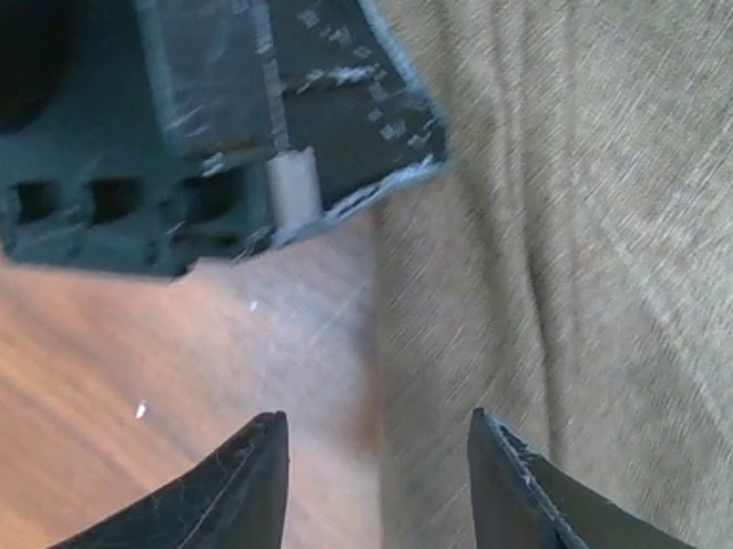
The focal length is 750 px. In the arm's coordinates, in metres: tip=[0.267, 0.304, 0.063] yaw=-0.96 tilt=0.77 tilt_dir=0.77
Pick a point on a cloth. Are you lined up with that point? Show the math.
Cloth: pixel (690, 253)
Where the gripper would land if lowered vertically: (407, 380)
Gap right in the picture ≈ 0.071 m
Gap up in the picture ≈ 0.035 m
Picture right, in the arm's axes = (cos(yaw), sin(yaw)) = (cos(-0.96), sin(-0.96)) = (0.574, -0.819)
Picture up, in the arm's axes = (-sin(yaw), cos(yaw)) = (0.819, 0.574)
Move = gap right × picture right + gap up × picture up = 0.071 × (0.574, -0.819) + 0.035 × (0.819, 0.574) = (0.069, -0.038) m
Target = tip + move = (0.267, 0.304) + (0.069, -0.038) = (0.336, 0.266) m
Length of the move = √(0.069² + (-0.038)²) = 0.079 m
Lined up (within 0.02 m)? 0.079 ≥ 0.02, so no
